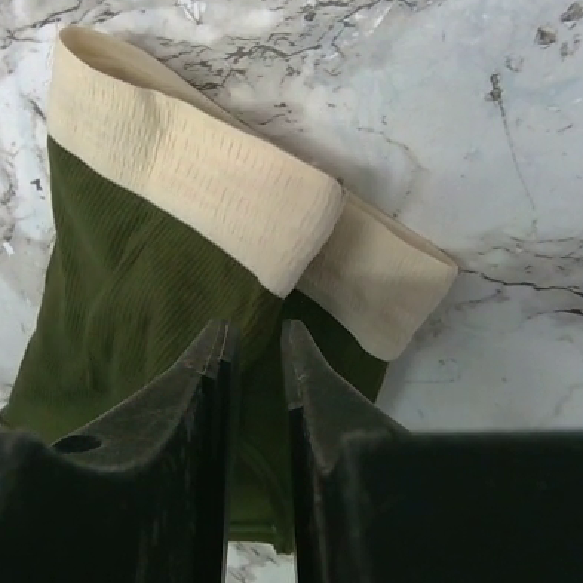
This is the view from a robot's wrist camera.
With respect to the gripper's fingertips, which is closer: the olive cloth near (x=192, y=223) or the cream waistband near (x=122, y=112)?
The olive cloth

To be placed on the cream waistband near (x=122, y=112), does the ribbed green cloth near (x=135, y=282) have to go down or up in the frame?
Up

As pictured, is the ribbed green cloth near (x=135, y=282) to the right or the left of the gripper fingers?
Left

